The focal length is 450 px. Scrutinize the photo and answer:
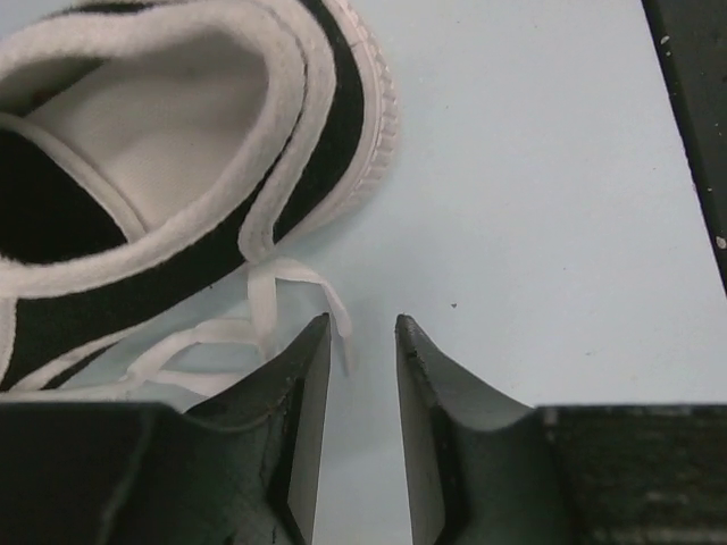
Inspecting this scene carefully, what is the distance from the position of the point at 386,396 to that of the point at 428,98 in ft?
0.39

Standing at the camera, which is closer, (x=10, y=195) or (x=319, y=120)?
(x=319, y=120)

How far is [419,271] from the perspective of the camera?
0.17 meters

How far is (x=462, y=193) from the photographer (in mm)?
165

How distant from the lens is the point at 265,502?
2.46 inches

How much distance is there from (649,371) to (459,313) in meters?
0.09

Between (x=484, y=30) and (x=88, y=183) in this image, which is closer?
(x=88, y=183)

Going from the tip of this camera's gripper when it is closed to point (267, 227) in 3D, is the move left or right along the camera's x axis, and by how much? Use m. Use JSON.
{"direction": "left", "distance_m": 0.021}

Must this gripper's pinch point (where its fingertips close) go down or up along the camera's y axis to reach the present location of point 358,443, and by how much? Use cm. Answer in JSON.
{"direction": "down", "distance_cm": 5.6}

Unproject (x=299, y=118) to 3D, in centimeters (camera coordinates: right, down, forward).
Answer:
(-1.2, -2.8, 8.0)

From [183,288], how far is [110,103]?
0.06 meters

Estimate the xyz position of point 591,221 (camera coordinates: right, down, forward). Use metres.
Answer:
(0.085, -0.020, 0.168)

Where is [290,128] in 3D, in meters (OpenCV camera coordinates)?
(-0.014, -0.026, 0.078)

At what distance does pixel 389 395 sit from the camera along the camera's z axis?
7.40 inches

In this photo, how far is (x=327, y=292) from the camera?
0.18m

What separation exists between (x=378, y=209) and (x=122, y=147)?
8.6cm

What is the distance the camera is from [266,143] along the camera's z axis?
78mm

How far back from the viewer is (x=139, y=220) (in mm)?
135

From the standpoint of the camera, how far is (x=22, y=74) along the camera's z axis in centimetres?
9.3

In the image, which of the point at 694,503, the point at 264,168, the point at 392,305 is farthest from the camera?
the point at 392,305

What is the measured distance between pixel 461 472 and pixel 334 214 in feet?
0.32

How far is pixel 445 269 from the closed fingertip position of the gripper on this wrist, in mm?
45

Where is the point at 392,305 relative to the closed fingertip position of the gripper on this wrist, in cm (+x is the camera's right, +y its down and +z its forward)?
(1.2, -0.6, 2.8)

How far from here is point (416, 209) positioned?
0.17 meters

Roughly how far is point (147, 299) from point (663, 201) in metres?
0.18

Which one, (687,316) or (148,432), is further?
(687,316)

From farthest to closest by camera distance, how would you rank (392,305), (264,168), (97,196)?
(392,305)
(97,196)
(264,168)
